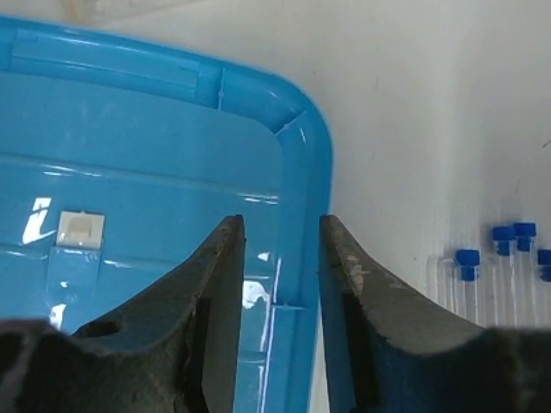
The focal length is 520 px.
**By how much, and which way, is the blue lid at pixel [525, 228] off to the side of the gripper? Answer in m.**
0.145 m to the right

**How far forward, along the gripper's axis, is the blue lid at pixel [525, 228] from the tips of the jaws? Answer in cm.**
Around 8.3 cm

